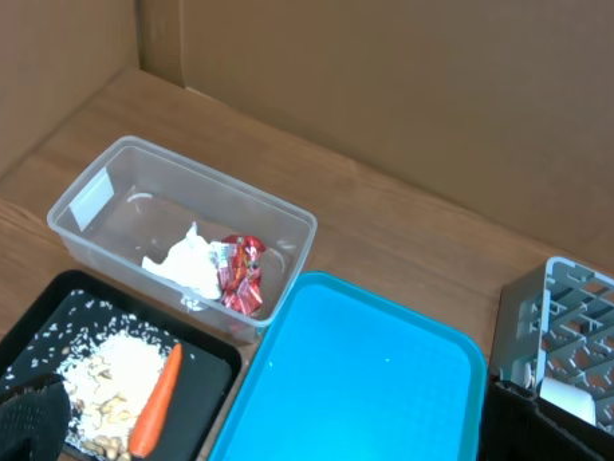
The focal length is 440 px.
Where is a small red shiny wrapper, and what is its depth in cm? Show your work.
Location: (240, 272)
Edge pixels: (219, 273), (260, 276)
Apparent size = sqrt((260 - 219)^2 + (276 - 273)^2) = 41 px
True size ≈ 5.8 cm
Distance from the camera = focal length * true size / apparent size = 440 * 5.8 / 41 = 62.2 cm
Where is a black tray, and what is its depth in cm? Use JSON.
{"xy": [211, 355], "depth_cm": 57.6}
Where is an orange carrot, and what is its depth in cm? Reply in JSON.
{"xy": [145, 434], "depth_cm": 50.1}
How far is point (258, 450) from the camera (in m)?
0.523
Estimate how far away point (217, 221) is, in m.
0.691
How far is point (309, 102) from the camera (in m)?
0.771
